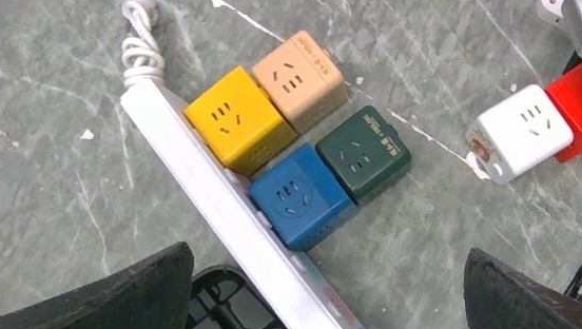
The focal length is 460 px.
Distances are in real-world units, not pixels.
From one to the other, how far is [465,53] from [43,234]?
1.384 feet

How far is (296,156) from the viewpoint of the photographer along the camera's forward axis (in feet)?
1.147

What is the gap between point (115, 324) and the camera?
101mm

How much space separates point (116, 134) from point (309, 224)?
22.1 centimetres

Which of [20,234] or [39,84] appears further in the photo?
[39,84]

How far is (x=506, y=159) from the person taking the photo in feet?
1.095

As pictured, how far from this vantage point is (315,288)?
320mm

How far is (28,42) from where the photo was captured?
48.8cm

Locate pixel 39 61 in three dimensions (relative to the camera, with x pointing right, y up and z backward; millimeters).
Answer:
(-241, 98, -481)

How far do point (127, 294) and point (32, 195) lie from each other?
1.294 ft

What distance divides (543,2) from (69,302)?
45.1 cm

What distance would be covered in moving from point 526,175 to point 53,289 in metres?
0.433

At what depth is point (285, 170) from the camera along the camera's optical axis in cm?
34.9

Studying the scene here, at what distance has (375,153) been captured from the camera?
0.347 m

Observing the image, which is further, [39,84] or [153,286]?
[39,84]

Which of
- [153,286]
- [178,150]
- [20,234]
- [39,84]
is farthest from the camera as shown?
[39,84]

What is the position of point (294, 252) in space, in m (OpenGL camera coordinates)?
(0.004, -0.068, -0.347)

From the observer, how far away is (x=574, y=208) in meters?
0.370

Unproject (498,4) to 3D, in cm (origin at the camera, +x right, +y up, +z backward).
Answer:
(19.9, 15.4, -42.7)

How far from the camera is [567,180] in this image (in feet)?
1.235

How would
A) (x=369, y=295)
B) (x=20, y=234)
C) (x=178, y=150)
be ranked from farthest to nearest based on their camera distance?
(x=20, y=234)
(x=369, y=295)
(x=178, y=150)

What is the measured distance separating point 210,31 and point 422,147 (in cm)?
23.2

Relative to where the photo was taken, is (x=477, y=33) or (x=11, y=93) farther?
(x=11, y=93)
